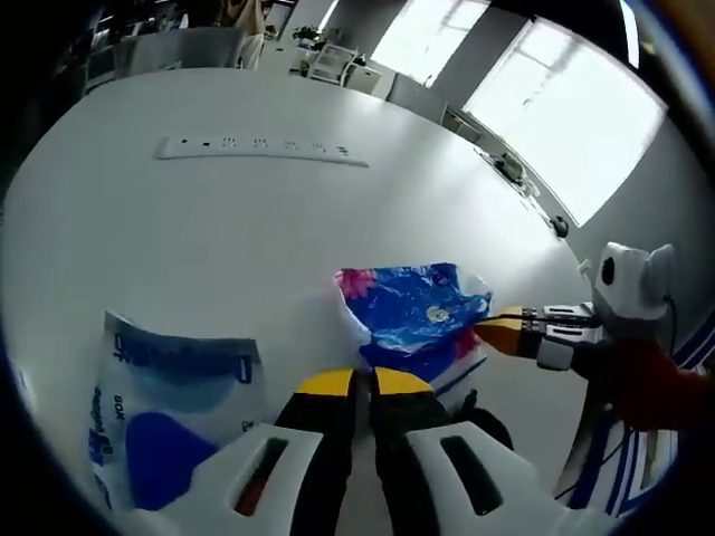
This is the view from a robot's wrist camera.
straight-line distance the white power strip @ 260,149 to the white bench @ 223,223 = 13.6 centimetres
farther item, pixel 244,113 vs the white power strip @ 260,149 = pixel 244,113
measured depth of the white bench @ 223,223 = 16.5 centimetres
range pixel 193,252 to pixel 341,80 = 320.8 centimetres
